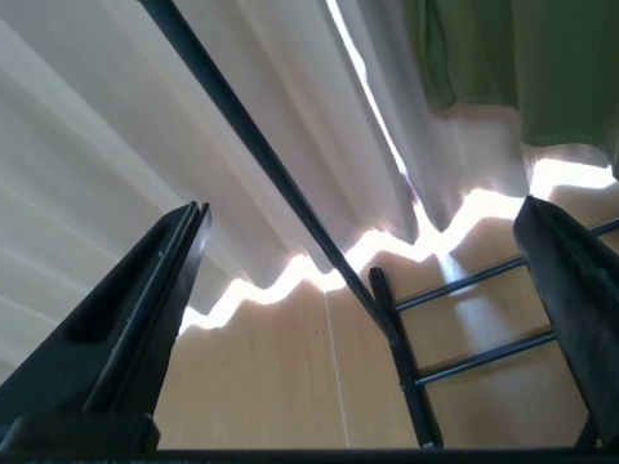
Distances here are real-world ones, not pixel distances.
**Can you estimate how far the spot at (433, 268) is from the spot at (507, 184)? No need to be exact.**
Approx. 24 centimetres

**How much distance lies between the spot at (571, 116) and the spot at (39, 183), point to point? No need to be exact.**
Approx. 86 centimetres

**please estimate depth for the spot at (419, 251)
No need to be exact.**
Approx. 97 centimetres

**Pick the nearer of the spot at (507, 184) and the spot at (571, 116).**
The spot at (571, 116)

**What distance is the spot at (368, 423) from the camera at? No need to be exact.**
Approx. 82 centimetres

